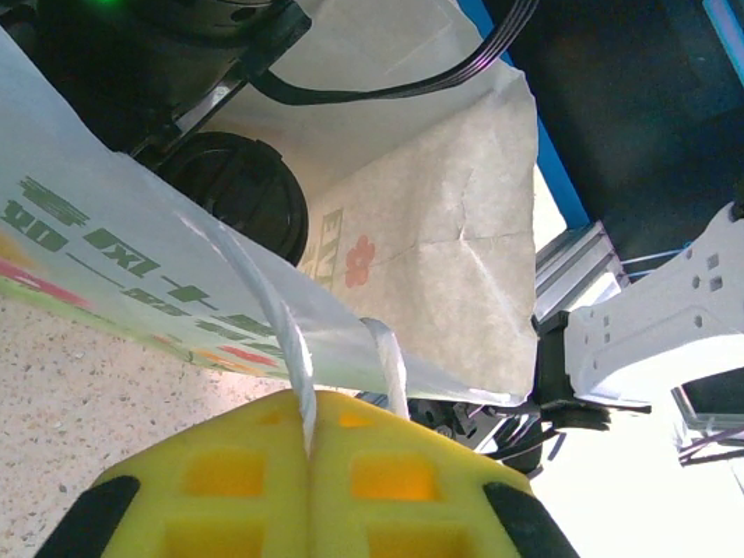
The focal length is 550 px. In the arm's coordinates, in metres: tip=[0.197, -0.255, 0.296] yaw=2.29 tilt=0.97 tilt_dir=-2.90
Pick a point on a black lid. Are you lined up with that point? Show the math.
Black lid: pixel (232, 174)
Spot straight below the gripper: (40, 418)
Error right in the picture: about 0.043 m
Error up in the picture: about 0.108 m
Picture right, in the arm's axes = (cos(yaw), sin(yaw)) = (cos(2.29), sin(2.29)) = (-0.659, 0.752)
Picture up, in the arm's axes = (-sin(yaw), cos(yaw)) = (-0.752, -0.659)
Move = error right * picture right + error up * picture up = 0.043 * (-0.659, 0.752) + 0.108 * (-0.752, -0.659) = (-0.110, -0.039) m
Goal = tip + move = (0.197, -0.255) + (-0.110, -0.039) = (0.087, -0.294) m
Distance to move = sqrt((-0.110)^2 + (-0.039)^2) = 0.117 m
Lined up (within 0.02 m)? 0.117 >= 0.02, so no
